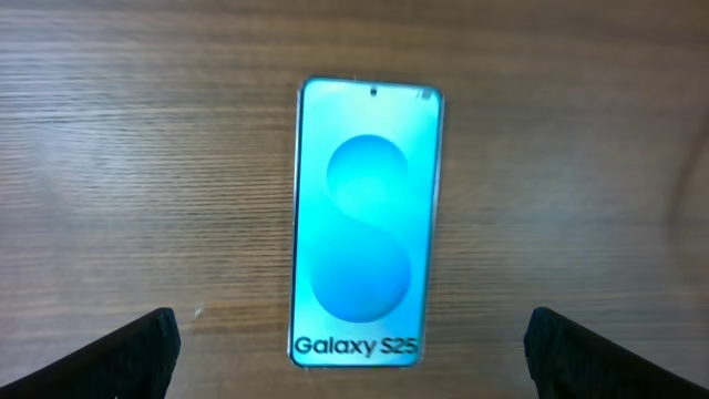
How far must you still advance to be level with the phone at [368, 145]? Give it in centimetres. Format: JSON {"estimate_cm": 10.0}
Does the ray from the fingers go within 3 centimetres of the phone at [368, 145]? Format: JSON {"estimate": true}
